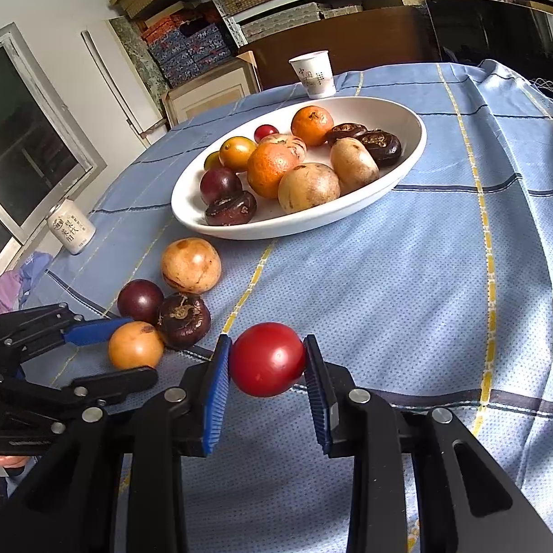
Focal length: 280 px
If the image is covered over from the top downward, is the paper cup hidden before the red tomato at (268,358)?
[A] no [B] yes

B

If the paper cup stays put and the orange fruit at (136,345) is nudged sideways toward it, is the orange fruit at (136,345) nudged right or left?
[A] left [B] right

B

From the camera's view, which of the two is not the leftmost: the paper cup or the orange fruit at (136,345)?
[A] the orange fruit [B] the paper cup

B

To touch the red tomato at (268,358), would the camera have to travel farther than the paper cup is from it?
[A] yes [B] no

B

